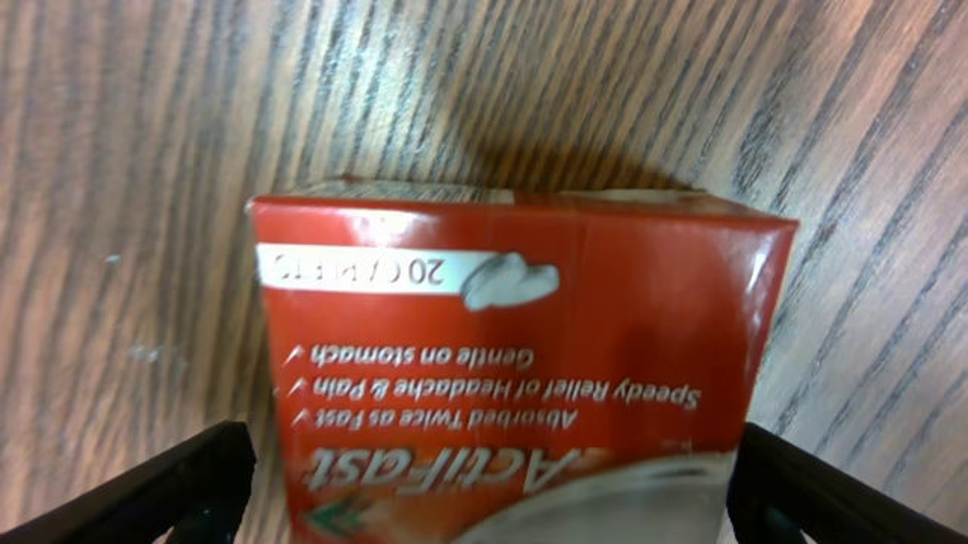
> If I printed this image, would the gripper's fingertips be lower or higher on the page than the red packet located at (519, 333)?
The gripper's fingertips are lower in the image.
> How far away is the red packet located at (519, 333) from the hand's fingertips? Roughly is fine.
My estimate: 4 cm.
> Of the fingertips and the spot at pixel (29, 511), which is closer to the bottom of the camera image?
The spot at pixel (29, 511) is closer to the bottom edge than the fingertips.
